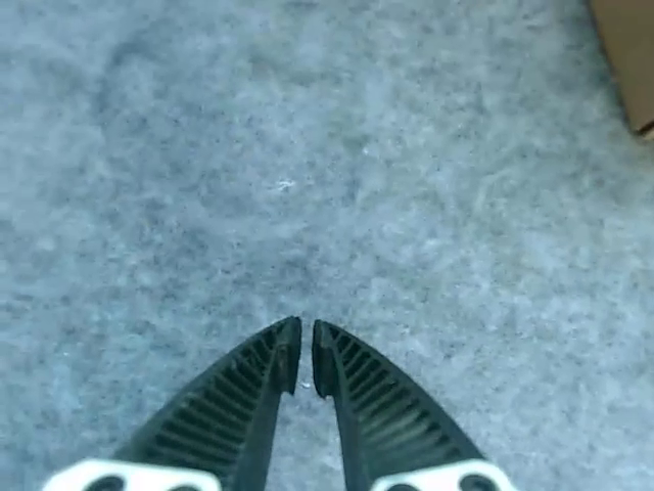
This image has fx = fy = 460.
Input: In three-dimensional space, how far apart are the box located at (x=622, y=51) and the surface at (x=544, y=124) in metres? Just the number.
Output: 0.032
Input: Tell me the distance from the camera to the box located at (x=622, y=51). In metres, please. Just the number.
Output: 0.144
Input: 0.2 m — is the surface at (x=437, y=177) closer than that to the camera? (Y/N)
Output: Y
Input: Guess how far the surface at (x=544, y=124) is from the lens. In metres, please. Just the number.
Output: 0.149
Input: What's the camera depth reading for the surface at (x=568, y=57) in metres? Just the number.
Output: 0.153
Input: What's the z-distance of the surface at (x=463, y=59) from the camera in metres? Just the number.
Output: 0.152
